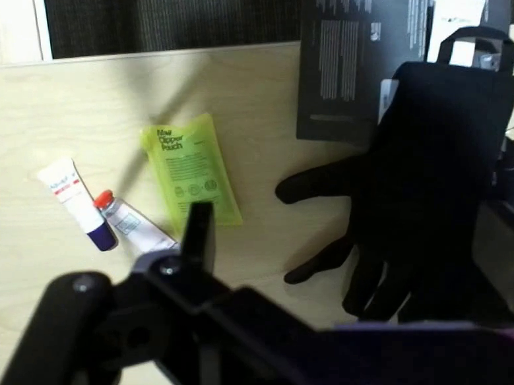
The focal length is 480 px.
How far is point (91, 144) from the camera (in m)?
0.400
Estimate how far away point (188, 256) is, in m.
0.123
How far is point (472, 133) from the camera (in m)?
0.341
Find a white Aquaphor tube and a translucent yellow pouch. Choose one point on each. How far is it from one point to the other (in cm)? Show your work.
White Aquaphor tube: pixel (59, 176), depth ~ 40.1 cm
Translucent yellow pouch: pixel (183, 148), depth ~ 38.1 cm
Difference across the image ~ 10.7 cm
Depth difference = 40.1 - 38.1 = 2.0 cm
Distance = sqrt(difference across the image**2 + depth difference**2) = sqrt(10.7**2 + 2.0**2) = 10.9 cm
